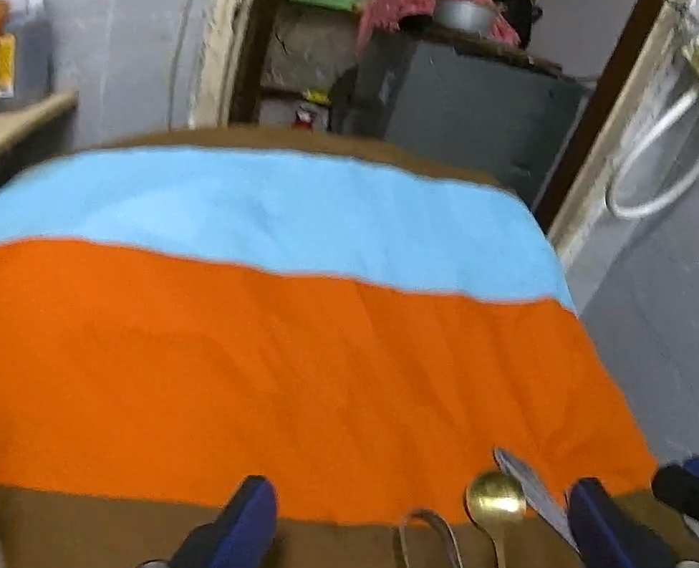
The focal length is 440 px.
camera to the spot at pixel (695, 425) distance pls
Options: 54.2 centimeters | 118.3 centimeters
54.2 centimeters
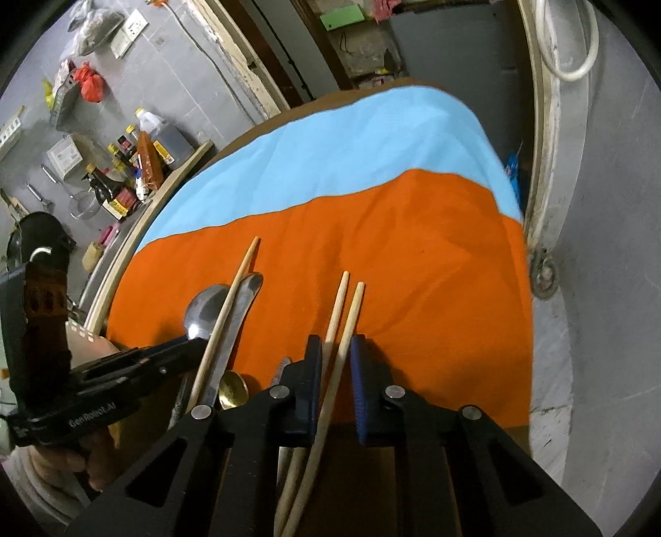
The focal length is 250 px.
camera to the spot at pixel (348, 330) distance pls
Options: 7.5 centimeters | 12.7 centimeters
12.7 centimeters
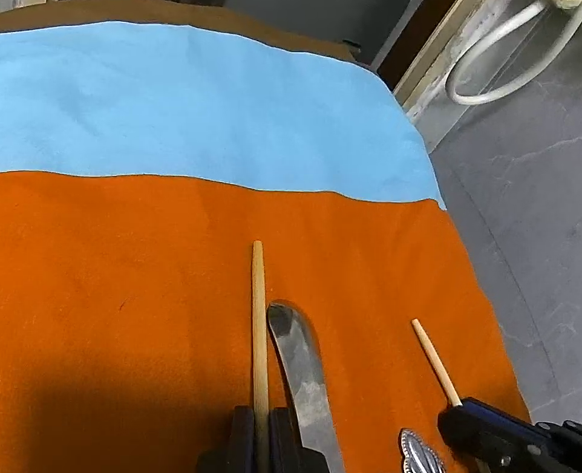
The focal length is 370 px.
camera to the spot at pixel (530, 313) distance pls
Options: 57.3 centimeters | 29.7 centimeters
57.3 centimeters
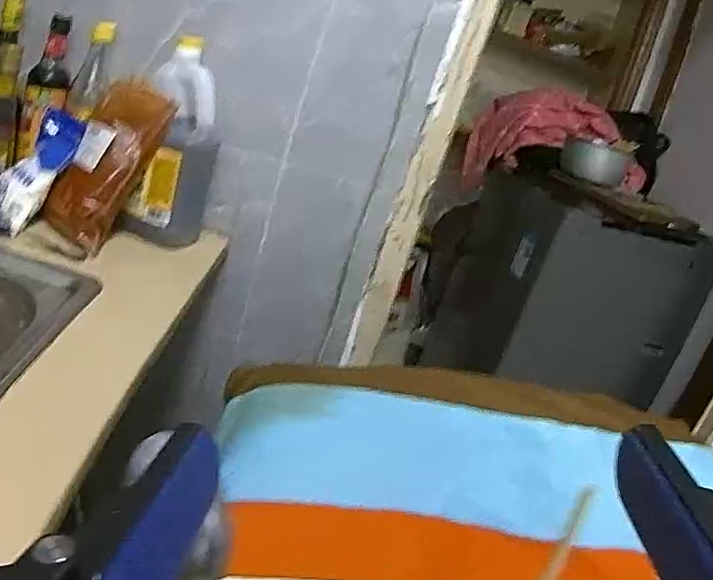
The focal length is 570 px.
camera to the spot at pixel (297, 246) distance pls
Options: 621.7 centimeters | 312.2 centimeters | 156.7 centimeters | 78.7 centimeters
78.7 centimeters
